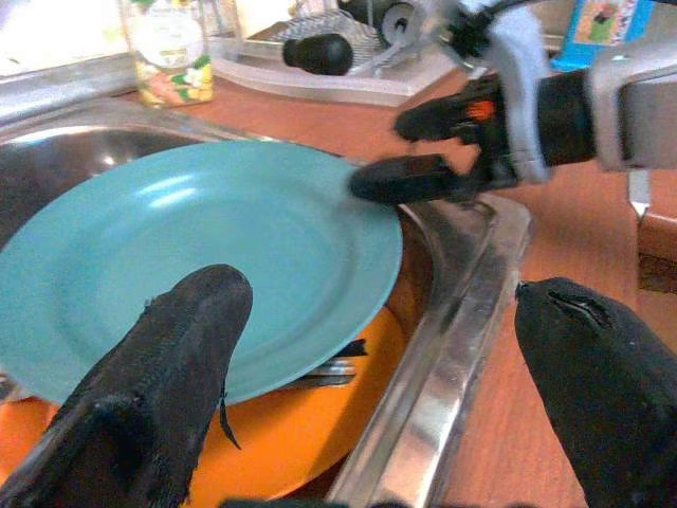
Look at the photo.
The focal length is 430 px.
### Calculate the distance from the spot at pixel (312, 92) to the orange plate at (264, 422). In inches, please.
14.6 in

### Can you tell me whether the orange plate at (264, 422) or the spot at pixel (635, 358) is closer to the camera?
the spot at pixel (635, 358)

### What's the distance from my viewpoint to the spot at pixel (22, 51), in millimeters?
432 mm

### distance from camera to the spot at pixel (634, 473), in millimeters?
66 mm

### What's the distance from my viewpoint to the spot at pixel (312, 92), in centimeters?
47.8 cm

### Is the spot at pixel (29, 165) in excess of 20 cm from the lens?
yes

